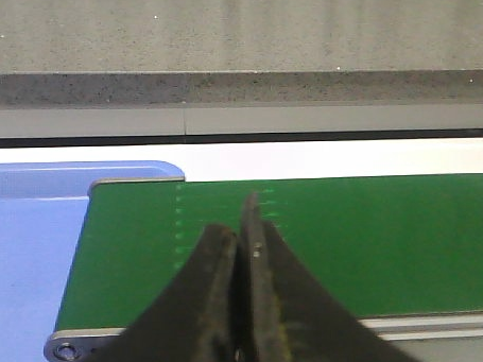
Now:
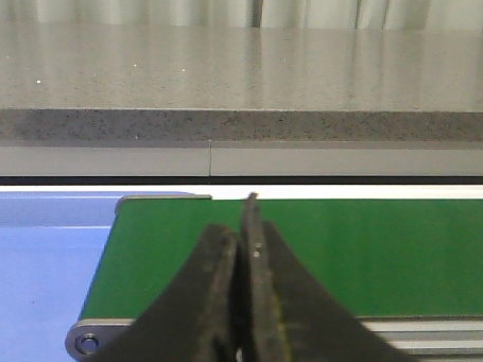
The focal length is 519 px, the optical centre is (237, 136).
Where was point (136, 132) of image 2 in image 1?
[108, 95]
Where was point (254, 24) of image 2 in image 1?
out of view
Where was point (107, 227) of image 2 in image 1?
[84, 201]
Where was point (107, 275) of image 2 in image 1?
[82, 275]
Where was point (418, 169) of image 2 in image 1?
[391, 124]
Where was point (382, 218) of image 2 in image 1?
[350, 198]
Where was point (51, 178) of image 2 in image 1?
[24, 141]
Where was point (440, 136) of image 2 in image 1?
[413, 93]
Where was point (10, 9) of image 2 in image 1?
out of view
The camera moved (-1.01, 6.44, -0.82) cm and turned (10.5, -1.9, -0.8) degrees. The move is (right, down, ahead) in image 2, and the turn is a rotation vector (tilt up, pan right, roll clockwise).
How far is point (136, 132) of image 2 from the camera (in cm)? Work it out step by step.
Same point in image 1: (108, 95)
Lens distortion: small
With the camera's turn undone = (108, 95) rotated by (-10.5, 1.9, 0.8) degrees = (126, 189)
Shift in y = 189 - 132 = 57 px
Pixels from centre = 189 - 136 = 53 px
Depth = (focal length × move down - pixels from centre × move ahead) / shift = (519 × 6.44 - 53 × (-0.82)) / 57 = (3342.36 - (-43.46)) / 57 = 3385.82 / 57 = 59.4 cm
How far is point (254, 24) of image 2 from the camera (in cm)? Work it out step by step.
Same point in image 1: out of view, so can't triangulate
Depth ≈ 122.0 cm
